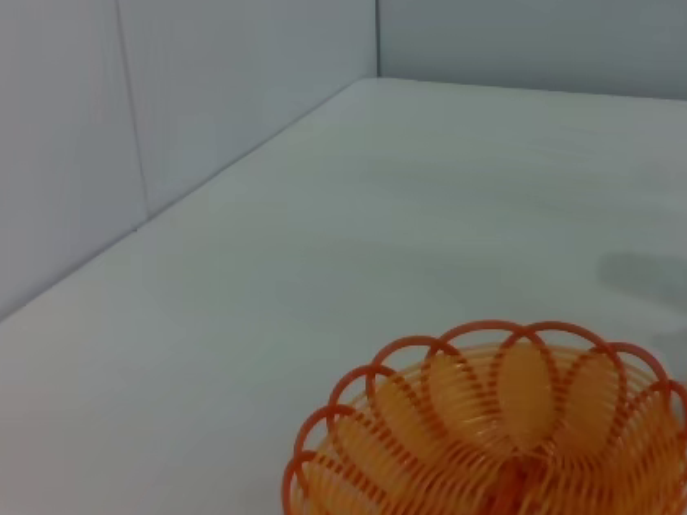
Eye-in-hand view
pixel column 527, row 434 camera distance: 0.40 meters
Euclidean distance pixel column 527, row 434 to pixel column 222, row 56: 0.40 meters
distant one of pixel column 302, row 512, pixel column 364, row 375: pixel column 364, row 375
pixel column 92, row 129 z distance from camera: 0.58 meters
pixel column 651, row 212 distance from viewpoint: 0.65 meters
pixel column 261, row 13 camera depth: 0.74 meters
pixel column 222, row 56 depth from viewpoint: 0.70 meters
